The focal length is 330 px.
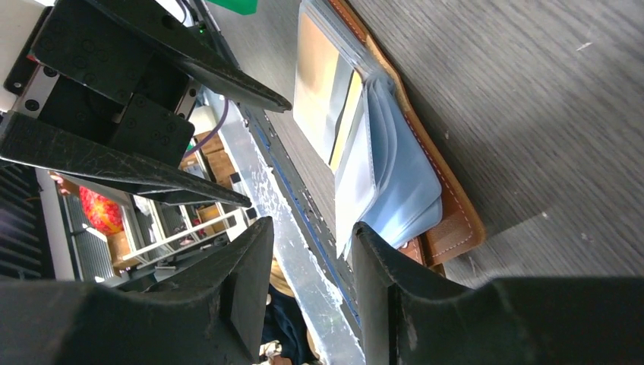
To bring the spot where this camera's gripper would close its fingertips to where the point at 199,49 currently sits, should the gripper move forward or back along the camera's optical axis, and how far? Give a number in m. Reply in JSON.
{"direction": "forward", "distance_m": 0.036}

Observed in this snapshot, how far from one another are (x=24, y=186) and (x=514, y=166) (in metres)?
4.902

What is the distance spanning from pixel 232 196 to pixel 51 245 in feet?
15.258

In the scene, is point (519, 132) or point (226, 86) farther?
point (226, 86)

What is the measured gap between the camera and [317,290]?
0.501m

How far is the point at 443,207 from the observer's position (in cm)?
12.6

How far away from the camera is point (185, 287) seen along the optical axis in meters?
0.073

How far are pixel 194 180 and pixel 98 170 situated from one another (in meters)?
0.047

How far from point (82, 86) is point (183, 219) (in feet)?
13.577

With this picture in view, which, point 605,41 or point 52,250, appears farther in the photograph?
point 52,250

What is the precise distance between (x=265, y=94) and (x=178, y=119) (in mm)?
70

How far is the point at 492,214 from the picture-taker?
0.406 feet

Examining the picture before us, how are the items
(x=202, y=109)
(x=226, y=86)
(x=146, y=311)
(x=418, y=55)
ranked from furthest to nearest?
(x=202, y=109)
(x=226, y=86)
(x=418, y=55)
(x=146, y=311)

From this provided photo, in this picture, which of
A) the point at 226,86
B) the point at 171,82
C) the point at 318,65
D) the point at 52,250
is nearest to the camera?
the point at 318,65

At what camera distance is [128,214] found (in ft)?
12.571

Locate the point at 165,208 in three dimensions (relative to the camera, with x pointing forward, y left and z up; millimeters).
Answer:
(4060, 1897, -274)

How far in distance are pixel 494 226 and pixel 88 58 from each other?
0.694 ft

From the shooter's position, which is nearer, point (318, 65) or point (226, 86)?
point (318, 65)

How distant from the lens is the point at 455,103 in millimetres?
120

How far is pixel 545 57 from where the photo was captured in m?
0.086

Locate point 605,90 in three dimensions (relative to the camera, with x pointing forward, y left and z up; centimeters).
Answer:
(7.7, -6.8, 2.3)

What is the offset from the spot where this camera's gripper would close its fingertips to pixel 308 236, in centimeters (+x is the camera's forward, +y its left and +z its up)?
(26.3, 0.9, -4.4)

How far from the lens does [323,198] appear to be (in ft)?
1.022

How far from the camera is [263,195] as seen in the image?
25.15 inches

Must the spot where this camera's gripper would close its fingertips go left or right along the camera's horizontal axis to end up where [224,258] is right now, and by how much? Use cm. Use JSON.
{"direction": "left", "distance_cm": 2.5}

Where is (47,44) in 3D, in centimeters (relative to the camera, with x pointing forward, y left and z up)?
(15.7, 13.1, 6.9)

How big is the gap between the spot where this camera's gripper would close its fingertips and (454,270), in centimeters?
7.5
